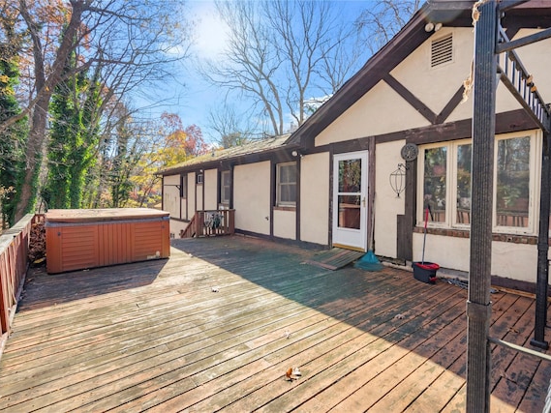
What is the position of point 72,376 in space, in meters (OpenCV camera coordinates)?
(-1.46, 1.22, 2.00)

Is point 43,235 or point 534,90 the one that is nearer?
point 534,90

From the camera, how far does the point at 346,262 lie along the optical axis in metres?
5.22

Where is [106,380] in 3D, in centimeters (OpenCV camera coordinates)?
(-120, 123, 198)

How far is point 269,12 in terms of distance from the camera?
15397 millimetres

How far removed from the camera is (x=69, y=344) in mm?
2412

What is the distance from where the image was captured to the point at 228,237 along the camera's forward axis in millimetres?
8694

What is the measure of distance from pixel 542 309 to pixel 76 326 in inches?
169

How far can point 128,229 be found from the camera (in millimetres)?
4955

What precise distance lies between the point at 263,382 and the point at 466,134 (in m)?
4.35

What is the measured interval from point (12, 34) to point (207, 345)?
38.4 ft

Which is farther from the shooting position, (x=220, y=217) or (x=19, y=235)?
(x=220, y=217)

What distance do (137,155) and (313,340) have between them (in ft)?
61.9

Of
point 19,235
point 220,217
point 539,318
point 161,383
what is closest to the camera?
point 161,383

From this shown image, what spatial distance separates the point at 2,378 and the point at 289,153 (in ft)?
21.0

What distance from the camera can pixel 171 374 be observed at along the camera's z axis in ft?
6.76

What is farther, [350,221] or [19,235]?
[350,221]

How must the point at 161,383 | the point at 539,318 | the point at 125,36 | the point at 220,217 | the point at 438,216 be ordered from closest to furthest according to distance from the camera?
the point at 161,383, the point at 539,318, the point at 438,216, the point at 220,217, the point at 125,36

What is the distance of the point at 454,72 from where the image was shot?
14.7 feet

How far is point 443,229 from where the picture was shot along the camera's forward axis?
4.61m

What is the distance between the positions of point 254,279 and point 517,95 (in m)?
3.66

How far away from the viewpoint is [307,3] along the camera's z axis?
14.9 metres

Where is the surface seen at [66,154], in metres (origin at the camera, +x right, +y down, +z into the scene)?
(-8.82, -2.20, 11.79)
